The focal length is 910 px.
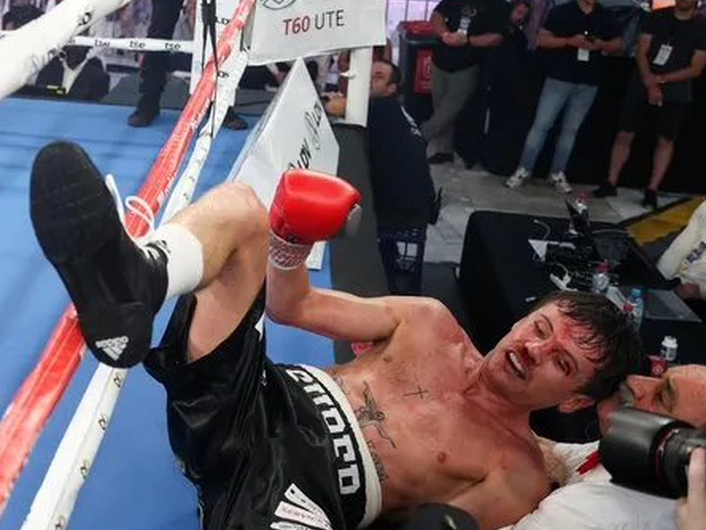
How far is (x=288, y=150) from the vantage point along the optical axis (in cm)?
255

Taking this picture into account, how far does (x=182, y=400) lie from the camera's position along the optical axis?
1434mm

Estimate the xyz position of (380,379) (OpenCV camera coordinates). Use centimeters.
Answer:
(5, 22, 177)

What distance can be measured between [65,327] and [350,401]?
76 centimetres

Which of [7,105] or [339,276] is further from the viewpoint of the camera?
[7,105]

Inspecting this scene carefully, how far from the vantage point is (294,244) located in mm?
1708

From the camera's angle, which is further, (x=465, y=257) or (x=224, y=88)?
(x=465, y=257)

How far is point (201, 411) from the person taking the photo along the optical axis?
1.43 metres

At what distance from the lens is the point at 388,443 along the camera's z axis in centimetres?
169

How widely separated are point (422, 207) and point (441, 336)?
6.32 ft

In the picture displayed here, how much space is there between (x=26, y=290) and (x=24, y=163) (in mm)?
970

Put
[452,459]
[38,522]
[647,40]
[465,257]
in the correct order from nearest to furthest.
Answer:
[38,522], [452,459], [465,257], [647,40]

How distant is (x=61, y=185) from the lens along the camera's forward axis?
3.10 ft

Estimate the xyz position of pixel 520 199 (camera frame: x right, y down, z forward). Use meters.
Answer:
(1.04, -0.40, 5.70)

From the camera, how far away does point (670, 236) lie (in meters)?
5.37

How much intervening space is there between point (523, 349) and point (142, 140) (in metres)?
2.21

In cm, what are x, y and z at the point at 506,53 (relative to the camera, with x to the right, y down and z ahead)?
(98, -135, 592)

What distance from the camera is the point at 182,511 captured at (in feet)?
5.39

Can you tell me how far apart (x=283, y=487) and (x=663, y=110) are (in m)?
4.88

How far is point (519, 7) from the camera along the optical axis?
6.43 m

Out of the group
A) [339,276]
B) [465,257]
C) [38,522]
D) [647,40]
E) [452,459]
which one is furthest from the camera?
[647,40]

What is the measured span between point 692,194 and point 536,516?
523 cm

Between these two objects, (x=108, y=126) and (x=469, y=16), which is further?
(x=469, y=16)
